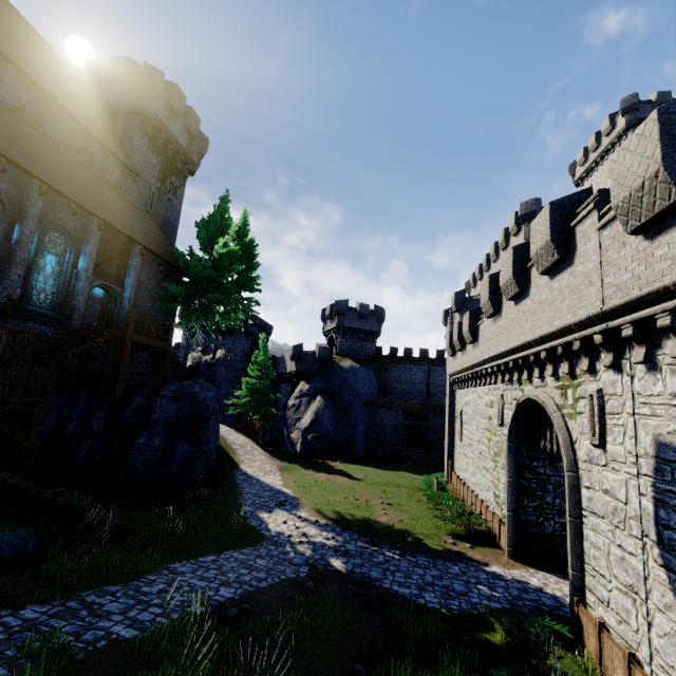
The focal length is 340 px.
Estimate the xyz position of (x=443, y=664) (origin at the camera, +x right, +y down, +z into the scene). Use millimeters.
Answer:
(2446, 7609, 7867)

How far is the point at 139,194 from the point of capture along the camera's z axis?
2444cm

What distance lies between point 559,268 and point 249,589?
12847 mm

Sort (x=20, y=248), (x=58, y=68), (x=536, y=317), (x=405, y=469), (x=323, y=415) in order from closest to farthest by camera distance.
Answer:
(x=536, y=317)
(x=20, y=248)
(x=58, y=68)
(x=405, y=469)
(x=323, y=415)

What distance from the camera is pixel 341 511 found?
1781 centimetres

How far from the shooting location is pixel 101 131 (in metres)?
21.4

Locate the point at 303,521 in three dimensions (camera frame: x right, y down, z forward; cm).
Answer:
(-162, 864, 1594)

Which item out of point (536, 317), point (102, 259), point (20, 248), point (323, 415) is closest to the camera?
point (536, 317)

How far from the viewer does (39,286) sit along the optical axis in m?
14.9

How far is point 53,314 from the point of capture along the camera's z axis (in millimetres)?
15375

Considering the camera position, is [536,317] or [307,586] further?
[536,317]

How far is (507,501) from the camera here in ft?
46.5

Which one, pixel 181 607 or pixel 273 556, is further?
pixel 273 556

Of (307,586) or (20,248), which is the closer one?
(307,586)

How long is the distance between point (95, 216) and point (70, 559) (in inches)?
608

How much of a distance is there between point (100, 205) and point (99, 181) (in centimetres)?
257

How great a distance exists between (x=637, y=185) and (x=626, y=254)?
155 cm

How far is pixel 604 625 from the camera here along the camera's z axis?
8.05 meters

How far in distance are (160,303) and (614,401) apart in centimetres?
2268

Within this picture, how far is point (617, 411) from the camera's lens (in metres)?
8.11

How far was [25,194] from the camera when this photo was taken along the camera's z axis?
14.0m

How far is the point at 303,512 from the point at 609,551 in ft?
42.2

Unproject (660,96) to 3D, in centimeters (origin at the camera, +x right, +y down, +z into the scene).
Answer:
(3264, -2441, 3419)
